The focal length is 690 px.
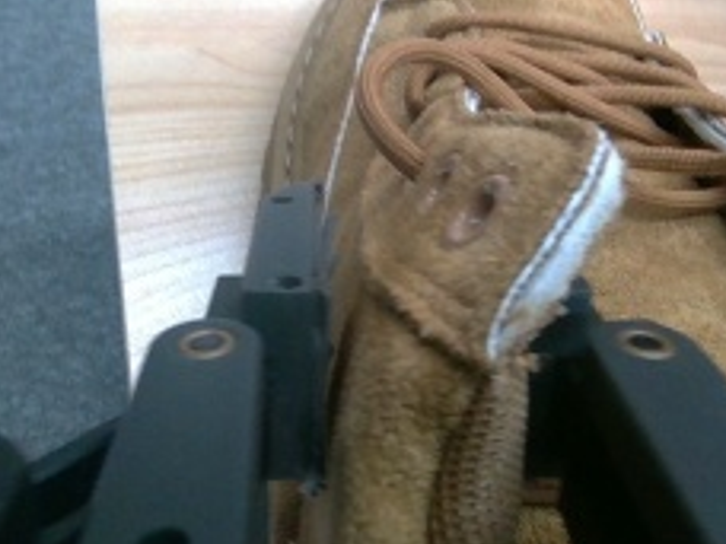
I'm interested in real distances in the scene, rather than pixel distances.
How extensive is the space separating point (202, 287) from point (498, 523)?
5.76 inches

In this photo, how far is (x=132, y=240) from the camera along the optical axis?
0.668ft

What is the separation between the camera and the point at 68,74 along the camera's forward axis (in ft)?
2.926

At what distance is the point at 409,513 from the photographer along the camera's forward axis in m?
0.076

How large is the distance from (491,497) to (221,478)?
31 mm

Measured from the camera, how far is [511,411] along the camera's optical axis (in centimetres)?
7.5

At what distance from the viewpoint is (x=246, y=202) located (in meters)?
0.216

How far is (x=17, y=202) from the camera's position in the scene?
82.2 cm

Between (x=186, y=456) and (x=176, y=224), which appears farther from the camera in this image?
(x=176, y=224)

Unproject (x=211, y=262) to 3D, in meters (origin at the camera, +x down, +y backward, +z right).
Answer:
(-0.003, -0.207, -0.046)

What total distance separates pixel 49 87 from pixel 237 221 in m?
0.794

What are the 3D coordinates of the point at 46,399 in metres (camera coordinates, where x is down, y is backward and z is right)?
(0.142, -0.763, -0.353)

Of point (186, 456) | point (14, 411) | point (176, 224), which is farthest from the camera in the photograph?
point (14, 411)

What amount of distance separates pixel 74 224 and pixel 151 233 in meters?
0.690

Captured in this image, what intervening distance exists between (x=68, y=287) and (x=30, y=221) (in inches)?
3.82

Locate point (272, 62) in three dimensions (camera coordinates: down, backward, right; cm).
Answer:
(-7.2, -23.5, -3.1)

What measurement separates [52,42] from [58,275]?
0.328 metres

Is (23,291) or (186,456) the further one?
(23,291)

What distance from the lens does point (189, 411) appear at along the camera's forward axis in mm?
64

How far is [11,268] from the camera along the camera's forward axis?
79.7cm

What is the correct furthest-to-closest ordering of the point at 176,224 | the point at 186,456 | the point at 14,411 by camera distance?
the point at 14,411 > the point at 176,224 > the point at 186,456

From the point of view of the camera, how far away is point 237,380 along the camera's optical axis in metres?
0.069
